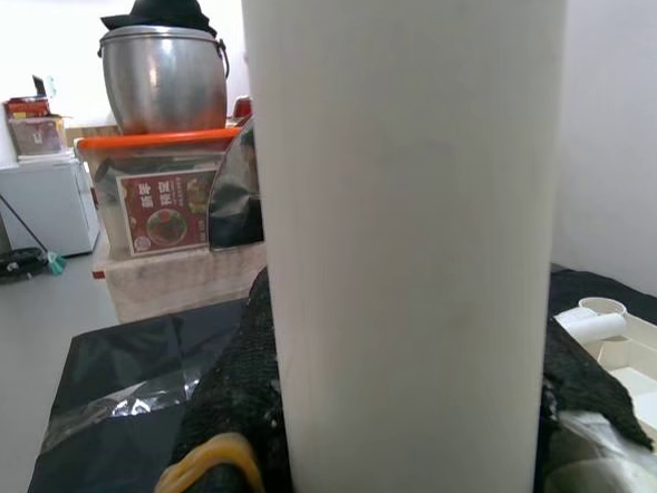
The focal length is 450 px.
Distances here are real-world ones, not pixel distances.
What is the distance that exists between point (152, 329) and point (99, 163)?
509mm

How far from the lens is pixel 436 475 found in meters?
0.063

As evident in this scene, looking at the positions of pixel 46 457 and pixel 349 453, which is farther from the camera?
pixel 46 457

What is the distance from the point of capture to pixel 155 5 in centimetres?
110.8

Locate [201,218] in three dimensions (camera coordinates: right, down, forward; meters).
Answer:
(-0.321, -0.072, 1.151)

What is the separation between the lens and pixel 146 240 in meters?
1.119

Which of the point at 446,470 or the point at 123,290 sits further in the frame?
the point at 123,290

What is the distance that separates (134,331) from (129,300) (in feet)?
1.255

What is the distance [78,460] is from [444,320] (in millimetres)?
542

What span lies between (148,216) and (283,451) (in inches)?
44.32

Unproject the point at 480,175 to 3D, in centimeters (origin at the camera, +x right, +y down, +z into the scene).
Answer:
(1.8, -0.8, 5.3)

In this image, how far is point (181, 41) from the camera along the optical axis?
1089 mm

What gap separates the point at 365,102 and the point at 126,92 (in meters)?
1.217

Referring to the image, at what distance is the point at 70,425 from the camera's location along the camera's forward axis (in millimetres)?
528

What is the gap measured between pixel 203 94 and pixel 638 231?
999mm

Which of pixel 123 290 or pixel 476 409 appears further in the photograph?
pixel 123 290

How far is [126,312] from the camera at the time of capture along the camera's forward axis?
109.1cm

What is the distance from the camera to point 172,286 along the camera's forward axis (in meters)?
1.120

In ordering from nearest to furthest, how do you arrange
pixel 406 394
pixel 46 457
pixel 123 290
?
pixel 406 394 < pixel 46 457 < pixel 123 290

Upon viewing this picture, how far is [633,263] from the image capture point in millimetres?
762

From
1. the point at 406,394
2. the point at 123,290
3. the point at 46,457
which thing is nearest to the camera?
the point at 406,394

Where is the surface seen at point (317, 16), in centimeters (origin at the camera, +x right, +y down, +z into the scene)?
(-0.1, -2.6, 5.0)

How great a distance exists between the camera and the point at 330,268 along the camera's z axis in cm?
5.8
